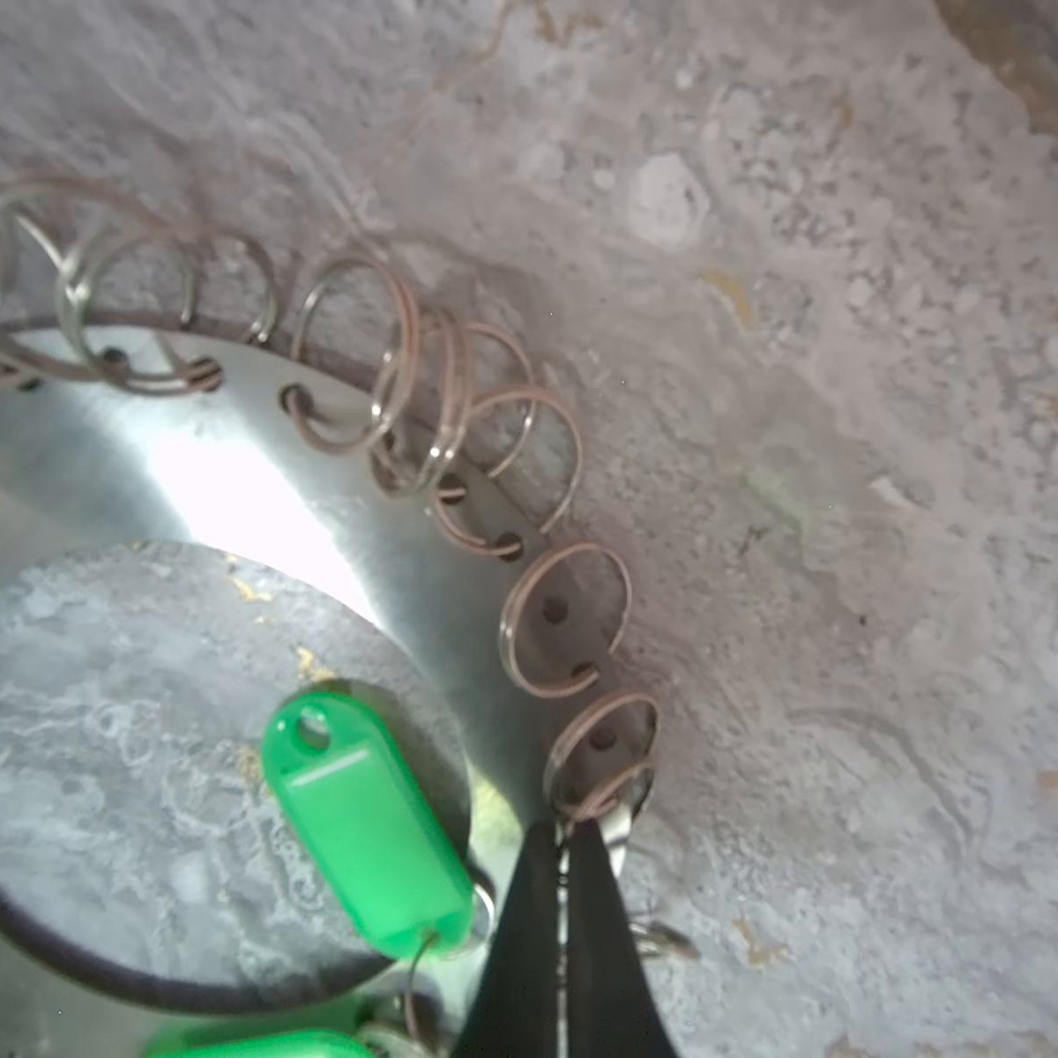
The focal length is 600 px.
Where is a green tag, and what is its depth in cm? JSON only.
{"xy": [335, 769], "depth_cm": 9.4}
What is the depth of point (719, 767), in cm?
10.5
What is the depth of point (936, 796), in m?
0.110
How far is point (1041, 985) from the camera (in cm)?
12.7
